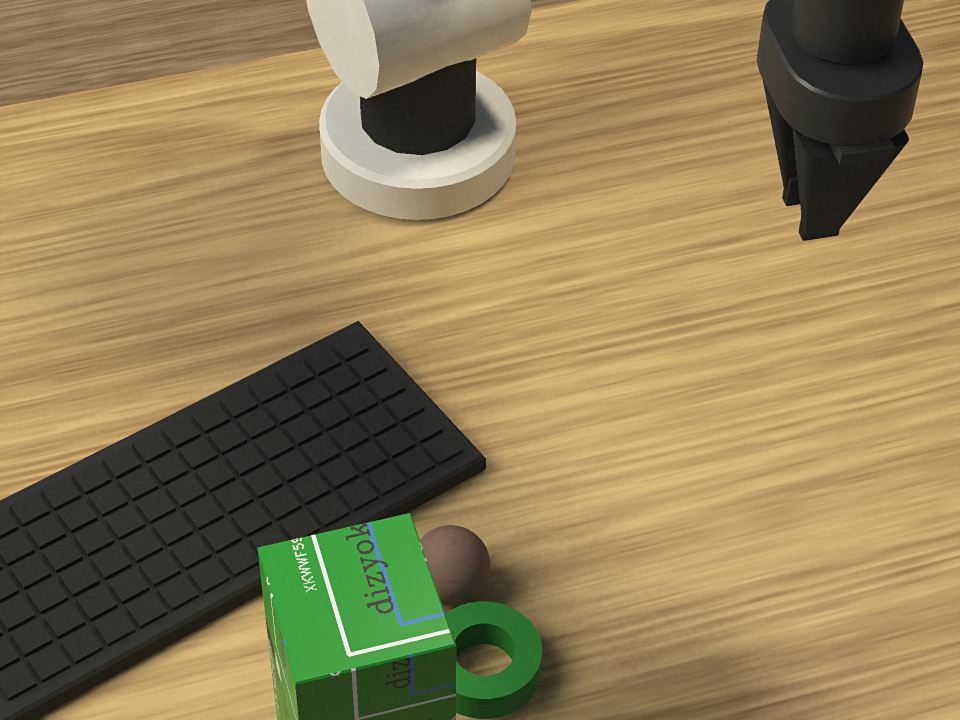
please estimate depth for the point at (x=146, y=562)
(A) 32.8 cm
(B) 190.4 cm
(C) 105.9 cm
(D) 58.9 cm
C
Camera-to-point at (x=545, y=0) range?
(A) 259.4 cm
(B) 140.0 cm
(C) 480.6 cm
A
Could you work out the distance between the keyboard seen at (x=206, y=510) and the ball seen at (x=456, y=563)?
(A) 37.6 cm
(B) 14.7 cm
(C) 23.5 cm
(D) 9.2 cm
B
